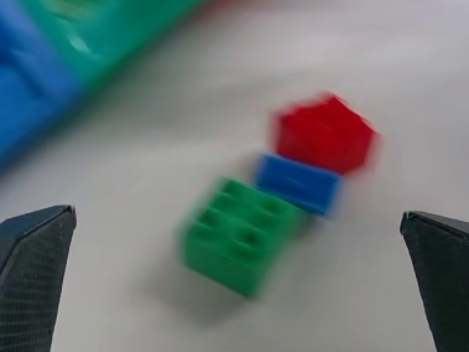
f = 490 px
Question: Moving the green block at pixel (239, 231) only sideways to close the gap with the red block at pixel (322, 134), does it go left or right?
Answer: right

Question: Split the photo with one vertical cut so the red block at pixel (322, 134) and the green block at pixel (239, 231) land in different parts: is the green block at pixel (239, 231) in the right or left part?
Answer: left

